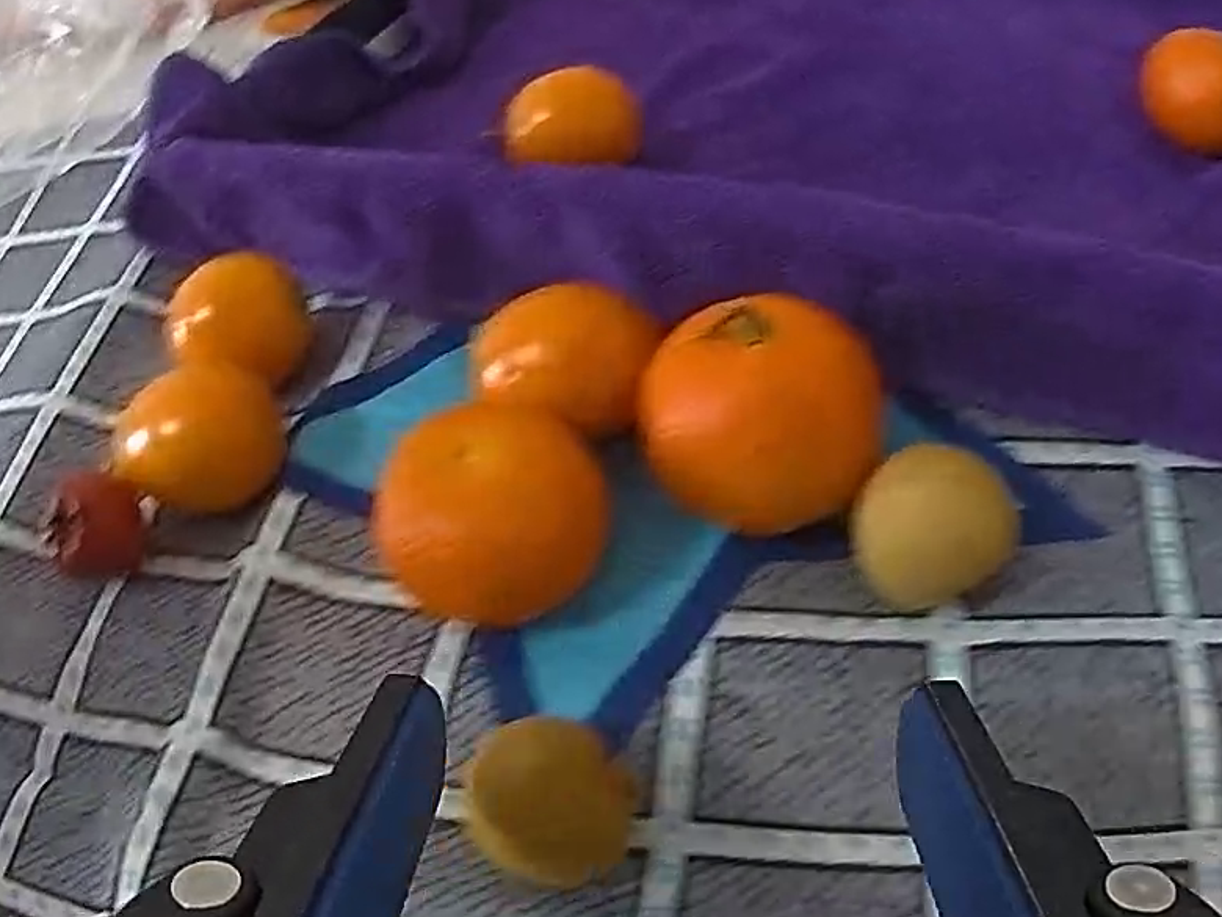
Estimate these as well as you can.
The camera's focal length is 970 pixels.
**Question:** If the goal is to get the yellow fruit at (931, 525) farther from the photo's vertical midline, should I tap its right or left side?
**Answer:** left

**Question:** Sharing only one half of the picture, left or right, which half would mostly show the purple cloth at (887, 88)?
**Answer:** right

**Question:** If someone blew on the purple cloth at (887, 88) from the side facing the middle of the photo, which way would it drift in the image, right or left?
**Answer:** right

